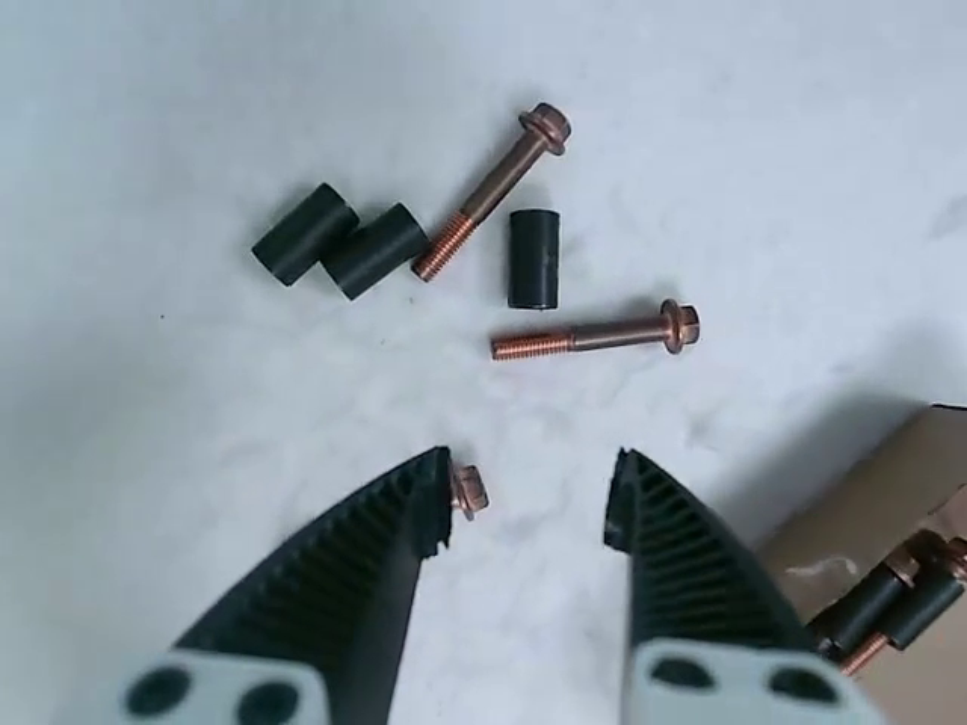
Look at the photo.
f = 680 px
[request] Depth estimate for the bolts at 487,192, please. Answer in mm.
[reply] Around 232 mm.
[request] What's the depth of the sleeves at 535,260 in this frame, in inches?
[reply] Somewhere near 9.1 in.
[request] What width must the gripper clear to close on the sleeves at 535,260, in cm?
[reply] Around 1.7 cm across.
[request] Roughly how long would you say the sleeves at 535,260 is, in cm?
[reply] About 3.4 cm, I think.
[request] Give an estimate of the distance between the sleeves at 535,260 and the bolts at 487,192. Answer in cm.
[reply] I get 2.9 cm.
